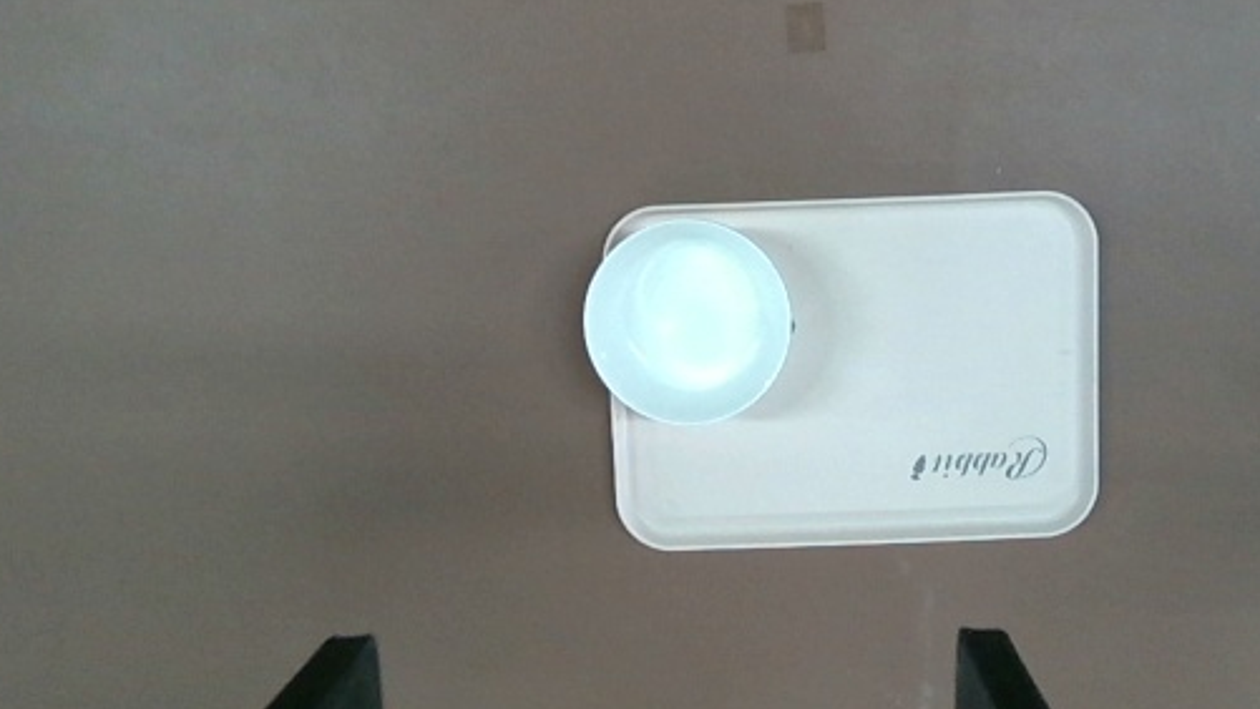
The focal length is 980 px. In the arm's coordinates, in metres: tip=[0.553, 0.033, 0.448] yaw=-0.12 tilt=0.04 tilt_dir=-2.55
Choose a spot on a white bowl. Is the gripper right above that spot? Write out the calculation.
White bowl: at (690, 320)
Where the gripper would land: (739, 304)
Offset right in the image ≈ -0.030 m
Offset up in the image ≈ -0.010 m
Image right, in the arm's axes = (cos(yaw), sin(yaw)) = (cos(-0.12), sin(-0.12)) = (0.993, -0.120)
Image up, in the arm's axes = (-sin(yaw), cos(yaw)) = (0.120, 0.993)
Move = offset right × image right + offset up × image up = -0.030 × (0.993, -0.120) + (-0.010) × (0.120, 0.993) = (-0.031, -0.006) m
Goal = tip + move = (0.553, 0.033) + (-0.031, -0.006) = (0.522, 0.027) m
Length of the move = √((-0.031)² + (-0.006)²) = 0.032 m
Lined up (within 0.02 m)? 0.032 ≥ 0.02, so no
